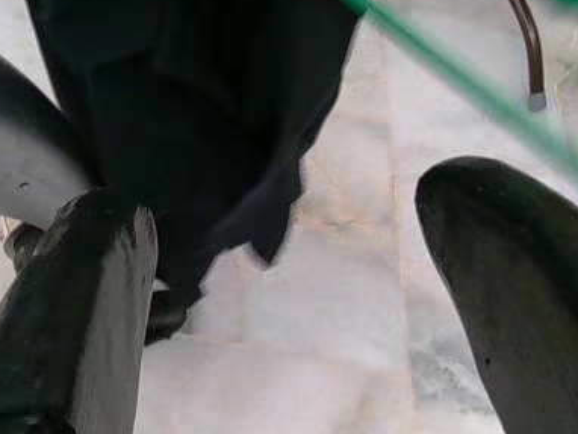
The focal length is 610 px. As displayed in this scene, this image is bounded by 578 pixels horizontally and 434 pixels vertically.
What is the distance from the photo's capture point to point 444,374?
726mm

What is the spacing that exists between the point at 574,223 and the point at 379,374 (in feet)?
2.233

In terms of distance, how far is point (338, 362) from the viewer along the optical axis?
730 mm

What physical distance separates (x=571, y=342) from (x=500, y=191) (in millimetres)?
25

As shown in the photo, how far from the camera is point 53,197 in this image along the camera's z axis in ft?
1.260

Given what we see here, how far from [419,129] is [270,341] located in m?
0.357

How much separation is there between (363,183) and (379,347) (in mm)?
221

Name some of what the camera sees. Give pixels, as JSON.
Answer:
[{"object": "garment", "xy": [195, 40]}]

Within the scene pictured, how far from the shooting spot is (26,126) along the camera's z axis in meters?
0.354

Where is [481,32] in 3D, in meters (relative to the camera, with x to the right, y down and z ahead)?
(0.271, -0.259, 0.905)

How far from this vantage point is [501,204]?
0.273 feet

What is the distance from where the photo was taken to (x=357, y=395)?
28.11 inches

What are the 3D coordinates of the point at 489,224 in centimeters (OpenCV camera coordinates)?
(2.7, 0.1, 8.4)

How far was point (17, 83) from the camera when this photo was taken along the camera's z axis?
355mm

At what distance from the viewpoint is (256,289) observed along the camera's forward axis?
765mm
